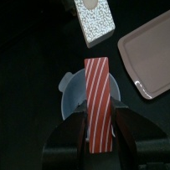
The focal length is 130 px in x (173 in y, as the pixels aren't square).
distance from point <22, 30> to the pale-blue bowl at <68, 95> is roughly 0.29 m
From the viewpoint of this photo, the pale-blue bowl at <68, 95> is 0.29 m away.
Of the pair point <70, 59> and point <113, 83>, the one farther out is point <70, 59>.
